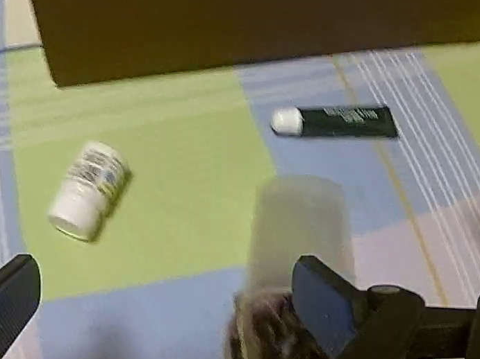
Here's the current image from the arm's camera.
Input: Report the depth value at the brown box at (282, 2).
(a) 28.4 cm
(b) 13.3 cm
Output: (a)
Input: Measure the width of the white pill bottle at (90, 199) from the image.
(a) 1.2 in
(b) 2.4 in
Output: (a)
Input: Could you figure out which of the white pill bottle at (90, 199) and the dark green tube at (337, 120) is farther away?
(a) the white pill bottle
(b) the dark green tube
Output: (b)
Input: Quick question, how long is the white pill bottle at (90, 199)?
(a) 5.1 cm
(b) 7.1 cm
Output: (a)
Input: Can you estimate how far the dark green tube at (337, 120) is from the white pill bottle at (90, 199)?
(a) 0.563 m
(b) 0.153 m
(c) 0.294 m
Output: (b)
